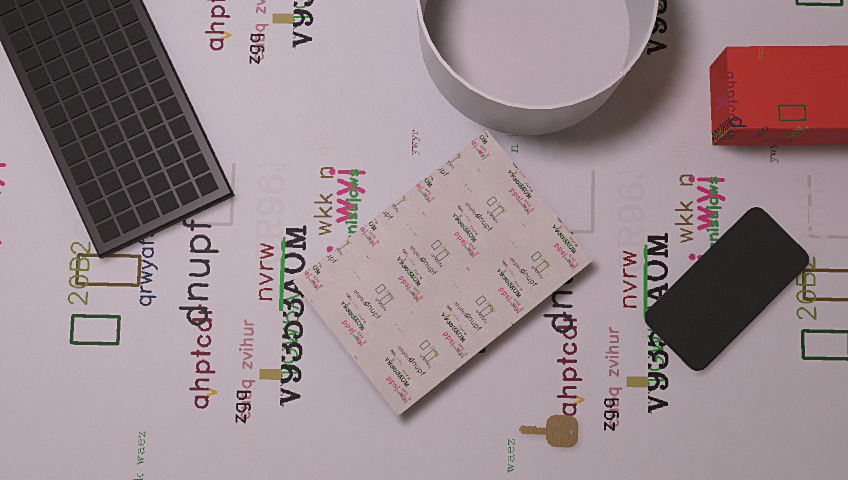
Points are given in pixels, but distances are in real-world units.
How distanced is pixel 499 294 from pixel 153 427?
323 millimetres

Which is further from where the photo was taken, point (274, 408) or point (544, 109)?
point (274, 408)

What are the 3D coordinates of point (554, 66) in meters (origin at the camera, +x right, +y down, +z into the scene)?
(0.118, -0.157, 1.167)

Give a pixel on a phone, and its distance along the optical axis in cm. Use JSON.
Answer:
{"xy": [726, 288], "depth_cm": 113.7}

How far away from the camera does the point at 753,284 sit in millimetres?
1138

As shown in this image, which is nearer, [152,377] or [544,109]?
[544,109]

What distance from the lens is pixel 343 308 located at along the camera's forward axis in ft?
3.672

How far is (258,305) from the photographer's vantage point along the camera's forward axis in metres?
1.142

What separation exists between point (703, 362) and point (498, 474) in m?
0.204

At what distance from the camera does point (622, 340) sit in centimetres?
113.9

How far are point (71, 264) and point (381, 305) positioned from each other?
0.279 m

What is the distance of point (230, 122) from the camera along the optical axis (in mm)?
1164

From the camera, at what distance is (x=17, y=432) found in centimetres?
112.7

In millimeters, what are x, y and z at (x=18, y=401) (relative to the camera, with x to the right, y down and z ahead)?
(-355, 141, 1131)

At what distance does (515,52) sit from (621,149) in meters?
0.130

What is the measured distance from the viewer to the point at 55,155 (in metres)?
1.145

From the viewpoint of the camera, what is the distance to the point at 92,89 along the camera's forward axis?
3.772 ft

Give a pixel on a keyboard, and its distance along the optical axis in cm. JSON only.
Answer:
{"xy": [112, 116], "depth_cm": 114.7}
